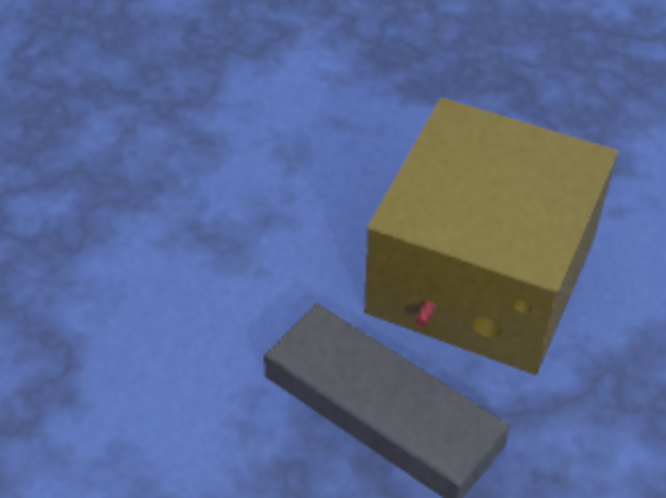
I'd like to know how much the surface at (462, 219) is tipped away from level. 0°
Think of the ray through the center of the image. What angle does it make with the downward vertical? 39°
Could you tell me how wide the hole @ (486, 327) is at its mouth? 1.1 centimeters
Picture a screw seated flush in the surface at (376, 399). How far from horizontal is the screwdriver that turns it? 90°
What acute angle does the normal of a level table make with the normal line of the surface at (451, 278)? 90°
